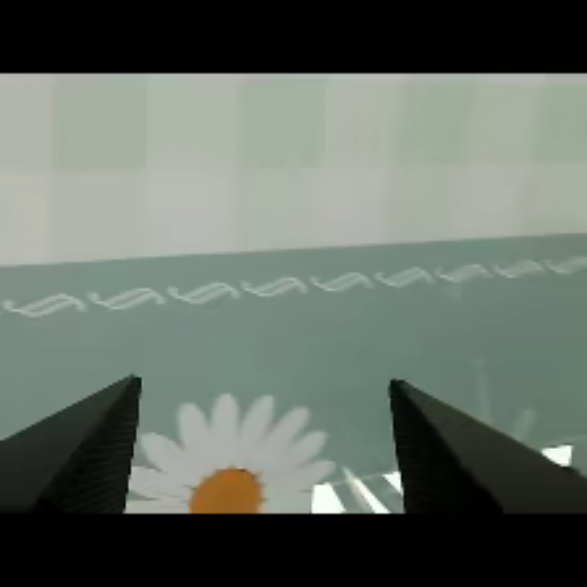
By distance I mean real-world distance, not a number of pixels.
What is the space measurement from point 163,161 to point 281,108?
58 millimetres

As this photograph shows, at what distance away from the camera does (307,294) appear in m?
0.309

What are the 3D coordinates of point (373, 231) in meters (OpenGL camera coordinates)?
(0.049, 0.035, -0.311)

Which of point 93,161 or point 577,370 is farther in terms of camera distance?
point 577,370

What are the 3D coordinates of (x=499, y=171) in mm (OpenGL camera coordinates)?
(116, 68, -323)

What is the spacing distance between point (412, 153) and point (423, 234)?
4.2 cm

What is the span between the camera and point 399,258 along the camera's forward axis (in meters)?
0.320

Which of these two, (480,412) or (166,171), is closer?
(166,171)

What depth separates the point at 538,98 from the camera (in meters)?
0.317

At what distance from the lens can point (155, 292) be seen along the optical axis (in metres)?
0.284

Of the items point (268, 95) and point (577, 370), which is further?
point (577, 370)

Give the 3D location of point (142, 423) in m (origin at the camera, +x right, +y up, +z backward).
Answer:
(-0.061, -0.056, -0.296)

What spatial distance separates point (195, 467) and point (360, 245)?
13.7cm

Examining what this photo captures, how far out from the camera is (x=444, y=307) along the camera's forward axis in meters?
0.336

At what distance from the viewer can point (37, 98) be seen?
25.0 centimetres

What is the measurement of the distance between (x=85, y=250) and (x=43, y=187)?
31mm

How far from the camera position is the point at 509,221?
1.096 feet

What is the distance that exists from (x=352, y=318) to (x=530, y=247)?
0.359ft

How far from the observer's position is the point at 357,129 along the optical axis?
11.55 inches

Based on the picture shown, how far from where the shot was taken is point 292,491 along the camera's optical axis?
1.094 feet

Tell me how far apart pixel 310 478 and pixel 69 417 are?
25.6 cm
